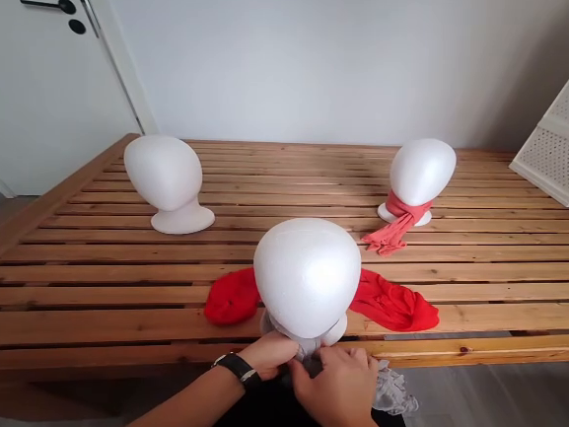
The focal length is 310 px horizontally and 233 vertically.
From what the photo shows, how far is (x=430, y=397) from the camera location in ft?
2.63

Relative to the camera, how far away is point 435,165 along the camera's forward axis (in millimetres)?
751

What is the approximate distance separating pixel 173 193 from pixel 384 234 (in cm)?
52.2

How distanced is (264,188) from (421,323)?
73.1 cm

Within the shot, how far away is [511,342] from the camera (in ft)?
1.59

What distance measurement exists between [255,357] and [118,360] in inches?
11.58

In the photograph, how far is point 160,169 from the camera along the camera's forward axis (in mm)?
744

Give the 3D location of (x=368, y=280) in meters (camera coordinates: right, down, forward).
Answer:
(0.186, 0.196, 0.641)

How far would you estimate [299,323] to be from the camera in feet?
1.33

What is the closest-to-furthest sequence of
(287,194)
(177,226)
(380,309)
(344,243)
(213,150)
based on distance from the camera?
1. (344,243)
2. (380,309)
3. (177,226)
4. (287,194)
5. (213,150)

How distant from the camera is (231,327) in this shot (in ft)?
1.81

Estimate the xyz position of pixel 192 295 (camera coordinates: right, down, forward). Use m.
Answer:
(-0.193, 0.231, 0.642)

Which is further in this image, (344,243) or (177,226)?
(177,226)

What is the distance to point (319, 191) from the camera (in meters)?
1.06

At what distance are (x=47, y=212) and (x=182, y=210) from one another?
1.390 feet

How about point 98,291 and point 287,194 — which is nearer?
point 98,291

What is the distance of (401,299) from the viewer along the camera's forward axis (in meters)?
0.57

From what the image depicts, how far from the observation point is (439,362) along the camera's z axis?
1.637 ft

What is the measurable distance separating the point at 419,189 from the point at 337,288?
1.645 ft

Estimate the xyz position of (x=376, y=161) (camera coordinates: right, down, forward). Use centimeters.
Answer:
(39.2, -28.3, 131.5)

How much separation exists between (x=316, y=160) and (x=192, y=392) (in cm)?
113.3

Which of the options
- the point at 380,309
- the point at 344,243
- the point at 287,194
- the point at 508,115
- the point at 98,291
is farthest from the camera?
the point at 508,115
